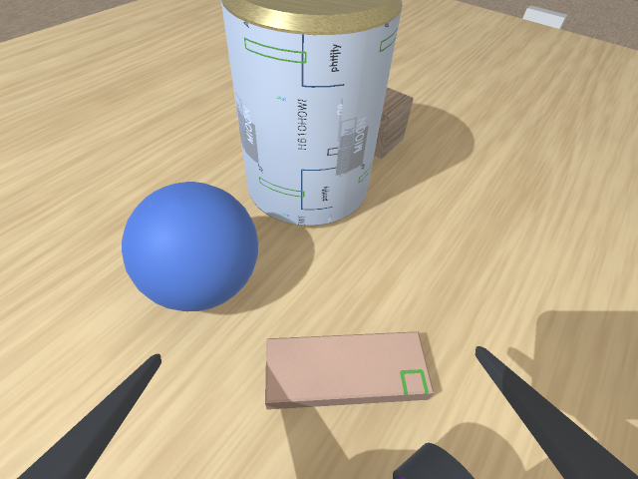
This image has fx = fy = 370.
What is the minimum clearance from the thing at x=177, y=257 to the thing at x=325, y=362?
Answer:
2.3 cm.
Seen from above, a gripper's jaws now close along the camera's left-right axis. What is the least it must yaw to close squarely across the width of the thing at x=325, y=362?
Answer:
83 degrees.
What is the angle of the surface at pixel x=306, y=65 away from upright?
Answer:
0 degrees.
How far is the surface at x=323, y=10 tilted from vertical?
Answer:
89 degrees.
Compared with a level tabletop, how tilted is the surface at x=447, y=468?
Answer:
29 degrees.
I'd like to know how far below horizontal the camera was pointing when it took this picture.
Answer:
50 degrees.
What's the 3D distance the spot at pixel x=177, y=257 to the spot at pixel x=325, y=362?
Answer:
7.2 cm.
